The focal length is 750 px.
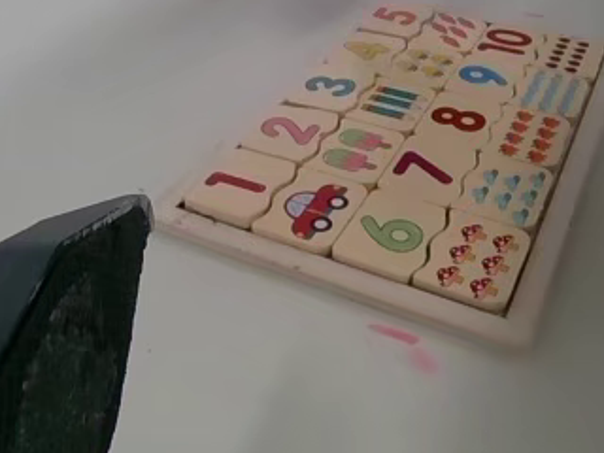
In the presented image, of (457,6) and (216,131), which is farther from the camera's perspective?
(457,6)

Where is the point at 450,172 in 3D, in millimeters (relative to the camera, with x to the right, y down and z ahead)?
(52, -19, 258)

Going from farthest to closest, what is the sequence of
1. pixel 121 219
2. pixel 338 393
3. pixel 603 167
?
pixel 603 167, pixel 338 393, pixel 121 219

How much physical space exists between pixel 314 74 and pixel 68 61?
0.112 meters

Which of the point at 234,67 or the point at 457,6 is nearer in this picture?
the point at 234,67

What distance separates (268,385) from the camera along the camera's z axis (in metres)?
0.197

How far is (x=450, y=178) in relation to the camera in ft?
0.837

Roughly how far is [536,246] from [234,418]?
0.107 m

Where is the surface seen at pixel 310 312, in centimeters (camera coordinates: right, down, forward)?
(0.3, 2.4, 21.6)

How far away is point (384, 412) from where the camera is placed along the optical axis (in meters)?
0.191

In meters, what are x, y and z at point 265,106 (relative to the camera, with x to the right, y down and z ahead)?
(-0.015, -0.049, 0.299)

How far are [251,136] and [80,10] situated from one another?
0.509 feet

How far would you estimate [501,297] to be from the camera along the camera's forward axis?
0.700 ft

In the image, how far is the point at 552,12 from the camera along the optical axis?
368mm

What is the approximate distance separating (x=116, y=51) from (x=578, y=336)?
0.236 meters

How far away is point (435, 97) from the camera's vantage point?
298 millimetres

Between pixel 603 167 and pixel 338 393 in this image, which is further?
pixel 603 167

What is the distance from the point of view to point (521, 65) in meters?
0.315

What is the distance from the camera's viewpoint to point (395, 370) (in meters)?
0.200

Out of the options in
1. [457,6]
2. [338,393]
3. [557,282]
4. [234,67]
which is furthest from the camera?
[457,6]

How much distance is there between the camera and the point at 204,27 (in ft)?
1.169

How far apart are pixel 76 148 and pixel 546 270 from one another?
173 millimetres

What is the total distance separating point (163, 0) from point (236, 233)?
0.638ft
